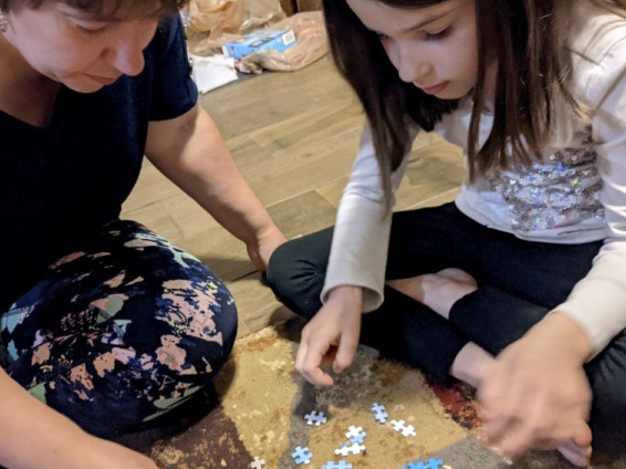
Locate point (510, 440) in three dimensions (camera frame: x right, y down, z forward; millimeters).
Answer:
(193, 202, 676)

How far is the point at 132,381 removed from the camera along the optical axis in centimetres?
98

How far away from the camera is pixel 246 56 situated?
2281mm

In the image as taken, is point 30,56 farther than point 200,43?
No

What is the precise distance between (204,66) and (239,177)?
3.75ft

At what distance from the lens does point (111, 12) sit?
0.64 metres

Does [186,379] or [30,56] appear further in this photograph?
[186,379]

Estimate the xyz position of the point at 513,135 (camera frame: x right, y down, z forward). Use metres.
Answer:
(0.26, -0.13, 0.87)

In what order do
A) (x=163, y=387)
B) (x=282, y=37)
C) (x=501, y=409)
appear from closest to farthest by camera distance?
1. (x=501, y=409)
2. (x=163, y=387)
3. (x=282, y=37)

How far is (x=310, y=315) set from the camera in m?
1.14

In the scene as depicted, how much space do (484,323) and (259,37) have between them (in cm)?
167

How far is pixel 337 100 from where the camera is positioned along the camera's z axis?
199 centimetres

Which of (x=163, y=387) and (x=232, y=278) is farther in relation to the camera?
(x=232, y=278)

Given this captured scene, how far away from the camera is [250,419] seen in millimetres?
1038

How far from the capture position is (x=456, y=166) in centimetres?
155

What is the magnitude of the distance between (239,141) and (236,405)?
0.96m

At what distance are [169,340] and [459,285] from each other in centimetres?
46

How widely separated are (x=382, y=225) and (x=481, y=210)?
6.3 inches

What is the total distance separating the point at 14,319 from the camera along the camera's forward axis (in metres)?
1.01

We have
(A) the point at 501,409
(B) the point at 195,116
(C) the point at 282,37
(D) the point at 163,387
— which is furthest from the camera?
(C) the point at 282,37

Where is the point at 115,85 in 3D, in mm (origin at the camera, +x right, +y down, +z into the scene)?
(-285, -215, 969)

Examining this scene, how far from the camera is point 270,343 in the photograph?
3.85ft

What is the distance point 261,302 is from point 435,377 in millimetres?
371
